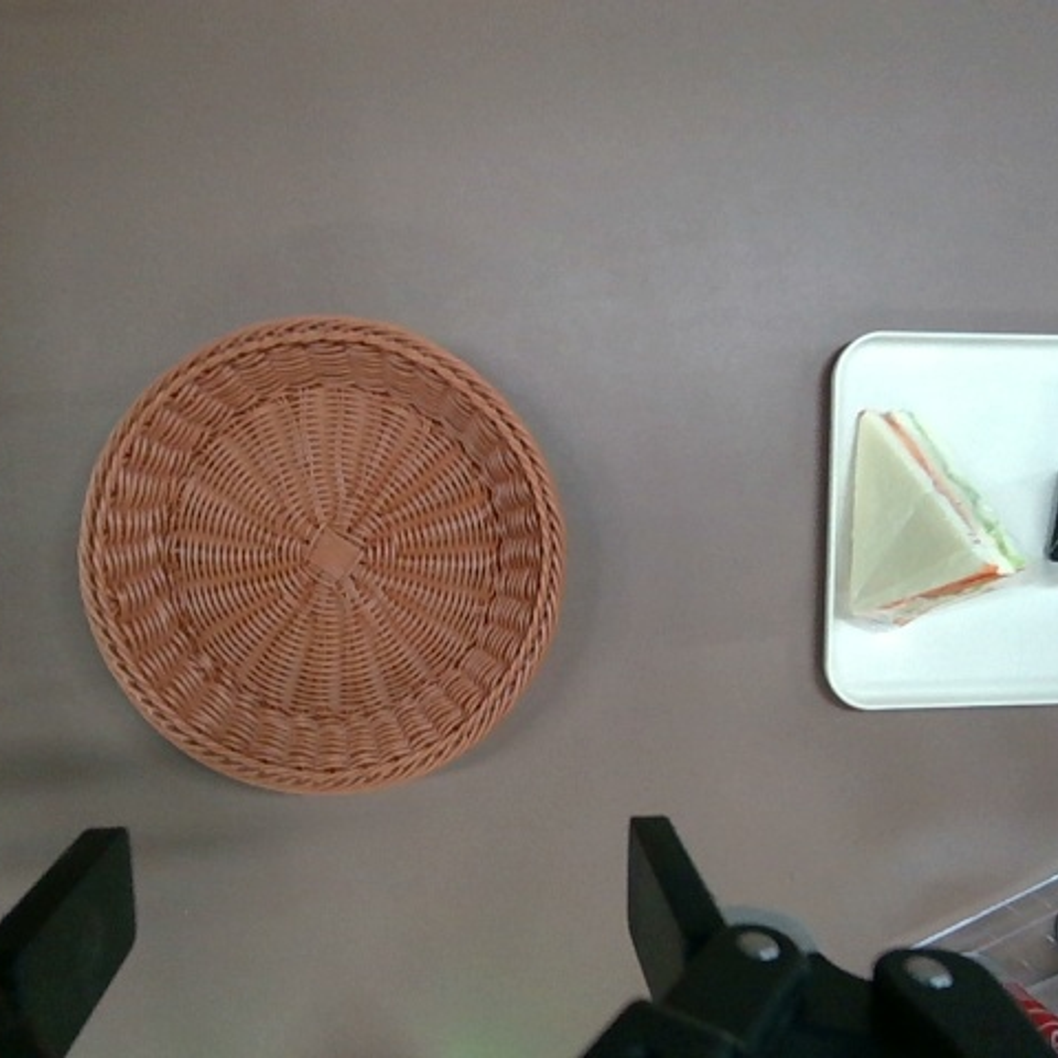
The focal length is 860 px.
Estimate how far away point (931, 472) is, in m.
0.550
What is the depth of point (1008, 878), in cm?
63.7
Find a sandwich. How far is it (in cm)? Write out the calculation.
Pixel: (920, 519)
Edge pixels: (851, 515), (994, 522)
Span in the image = √((994 - 851)² + (522 - 515)²) = 143 px
Physical span ≈ 9.3 cm
Depth = focal length × physical span / span in the image = 860 × 9.3 / 143 = 55.9 cm
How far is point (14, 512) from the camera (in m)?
0.555
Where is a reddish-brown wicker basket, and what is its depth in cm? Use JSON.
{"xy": [325, 554], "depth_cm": 56.0}
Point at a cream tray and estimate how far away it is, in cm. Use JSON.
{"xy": [1026, 640], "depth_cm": 62.2}
